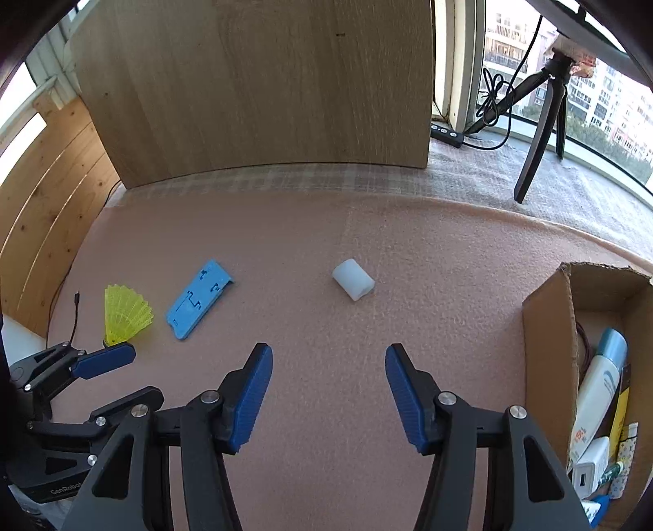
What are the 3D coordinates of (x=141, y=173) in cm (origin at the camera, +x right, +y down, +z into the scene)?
(-34.4, -20.3, 33.6)

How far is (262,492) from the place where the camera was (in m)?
0.136

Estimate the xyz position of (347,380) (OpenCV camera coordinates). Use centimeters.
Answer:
(1.3, 6.8, 16.7)

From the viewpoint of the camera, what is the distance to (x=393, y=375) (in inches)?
3.98

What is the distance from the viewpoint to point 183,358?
19.4cm

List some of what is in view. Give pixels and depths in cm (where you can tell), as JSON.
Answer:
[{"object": "cardboard box", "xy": [547, 326]}, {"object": "white-and-blue bottle", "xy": [599, 388]}, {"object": "white cylinder", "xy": [352, 280], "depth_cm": 18.9}]

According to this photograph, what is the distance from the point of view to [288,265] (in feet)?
0.711

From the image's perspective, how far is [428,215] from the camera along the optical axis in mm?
215

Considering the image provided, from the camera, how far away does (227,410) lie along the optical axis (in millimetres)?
70

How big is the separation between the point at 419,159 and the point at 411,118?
5.0 cm

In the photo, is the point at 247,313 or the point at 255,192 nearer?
the point at 247,313

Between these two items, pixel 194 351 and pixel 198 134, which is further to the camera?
pixel 198 134

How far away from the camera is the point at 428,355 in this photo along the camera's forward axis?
0.164 meters

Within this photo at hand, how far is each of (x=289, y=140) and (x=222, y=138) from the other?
9.6cm

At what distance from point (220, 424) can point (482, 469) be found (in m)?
0.176

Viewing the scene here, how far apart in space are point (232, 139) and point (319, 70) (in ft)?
0.474

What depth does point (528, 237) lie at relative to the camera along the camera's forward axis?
0.614ft

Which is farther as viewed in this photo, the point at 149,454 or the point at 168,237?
the point at 168,237
